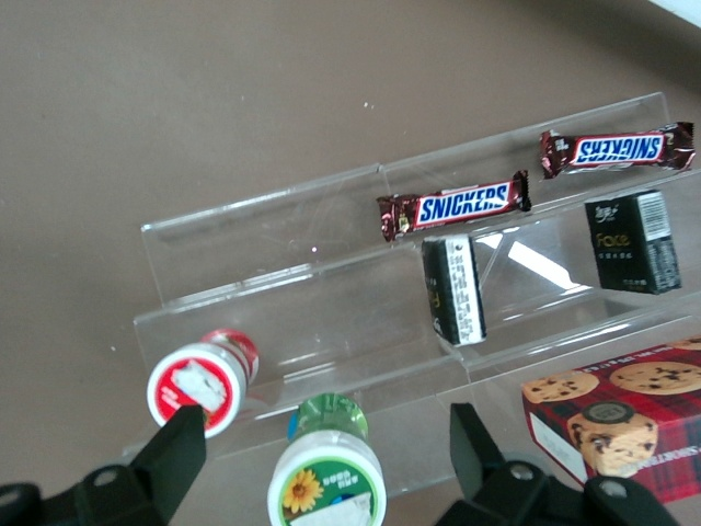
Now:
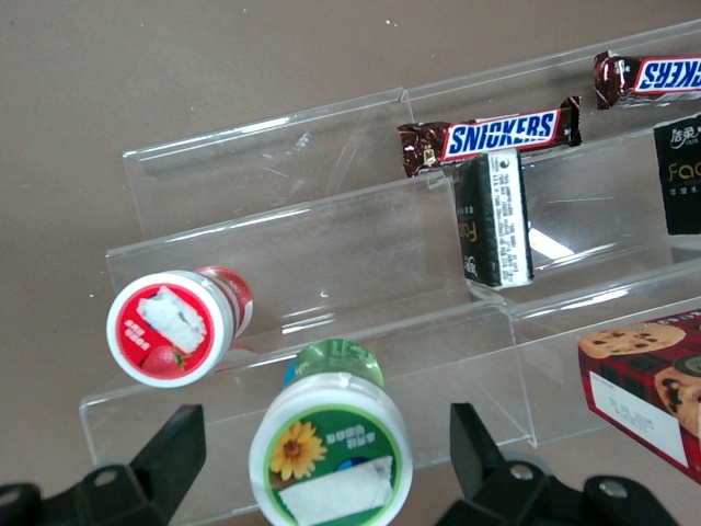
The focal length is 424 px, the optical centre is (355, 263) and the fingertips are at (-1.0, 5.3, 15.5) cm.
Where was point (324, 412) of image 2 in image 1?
[321, 463]
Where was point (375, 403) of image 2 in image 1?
[357, 454]
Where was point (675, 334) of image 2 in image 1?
[591, 383]
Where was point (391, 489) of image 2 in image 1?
[370, 516]
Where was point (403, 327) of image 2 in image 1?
[382, 380]
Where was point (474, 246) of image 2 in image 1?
[438, 311]
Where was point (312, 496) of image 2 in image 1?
[314, 524]
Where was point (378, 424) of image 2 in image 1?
[360, 470]
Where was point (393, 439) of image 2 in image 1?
[371, 480]
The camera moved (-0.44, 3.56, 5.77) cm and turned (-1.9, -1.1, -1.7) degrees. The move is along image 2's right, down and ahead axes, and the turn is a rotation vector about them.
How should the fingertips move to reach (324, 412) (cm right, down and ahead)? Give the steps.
In image 1: (321, 463)
Lens distortion: small
Corrected for the turn = (321, 463) rotated by (1.9, 1.1, 1.7) degrees = (324, 445)
Shift in y = 445 - 412 = 33 px
Pixels from centre = 445 - 263 = 182 px
Depth = (focal length * move down - pixels from centre * move ahead) / shift = (424 * 3.56 - 182 * 5.77) / 33 = (1509.44 - 1050.14) / 33 = 459.3 / 33 = 13.9 cm
Right of the camera = (x - centre x) * depth / focal length = (324 - 355) * 13.9 / 424 = -1.0 cm
Down from the camera = (y - centre y) * depth / focal length = (412 - 263) * 13.9 / 424 = 4.9 cm
Offset = (right, down, depth) - fingertips = (-1.0, 4.9, 13.9) - (-1.0, 5.3, 15.5) = (0.0, -0.4, -1.6) cm
Would the fingertips close on that exact spot? yes
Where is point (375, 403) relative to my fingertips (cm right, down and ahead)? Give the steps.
In image 1: (357, 454)
Lens distortion: small
Corrected for the turn = (357, 454) rotated by (1.9, 1.1, 1.7) degrees = (360, 437)
Shift in y = 437 - 403 = 34 px
Pixels from centre = 437 - 263 = 174 px
Depth = (focal length * move down - pixels from centre * move ahead) / shift = (424 * 3.56 - 174 * 5.77) / 34 = (1509.44 - 1003.98) / 34 = 505.46 / 34 = 14.9 cm
Right of the camera = (x - centre x) * depth / focal length = (375 - 355) * 14.9 / 424 = 0.7 cm
Down from the camera = (y - centre y) * depth / focal length = (403 - 263) * 14.9 / 424 = 4.9 cm
Offset = (right, down, depth) - fingertips = (0.7, 4.9, 14.9) - (-1.0, 5.3, 15.5) = (1.7, -0.4, -0.6) cm
Would the fingertips close on that exact spot? yes
